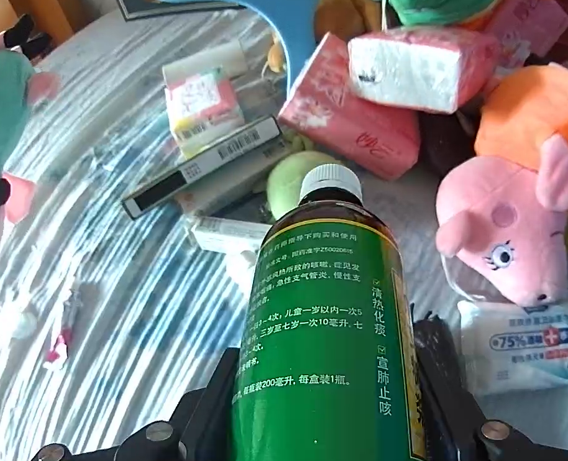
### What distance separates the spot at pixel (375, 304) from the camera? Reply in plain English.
Relative to the camera, the spot at pixel (375, 304) sits at a depth of 9.6 cm.

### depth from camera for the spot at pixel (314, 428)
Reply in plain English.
From where the picture was taken, the spot at pixel (314, 428) is about 7.3 cm away.

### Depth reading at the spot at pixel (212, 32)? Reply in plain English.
Seen from the camera, the spot at pixel (212, 32) lies at a depth of 45.8 cm.

